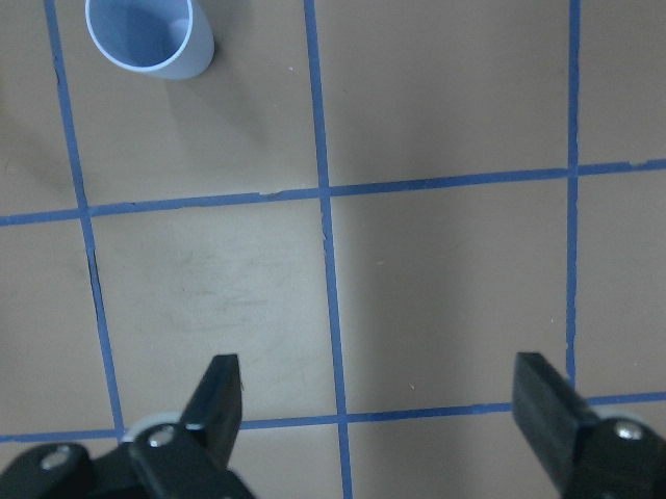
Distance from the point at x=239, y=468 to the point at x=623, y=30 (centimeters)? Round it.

That's roughly 58 centimeters.

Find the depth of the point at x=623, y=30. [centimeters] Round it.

Looks like 44 centimeters.

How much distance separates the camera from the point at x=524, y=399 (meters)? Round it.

The depth is 0.14 meters.

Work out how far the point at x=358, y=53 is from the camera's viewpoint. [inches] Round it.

Close to 18 inches.

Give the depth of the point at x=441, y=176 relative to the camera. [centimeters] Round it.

The camera is 47 centimeters from the point at x=441, y=176.

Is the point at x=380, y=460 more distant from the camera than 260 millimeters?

yes

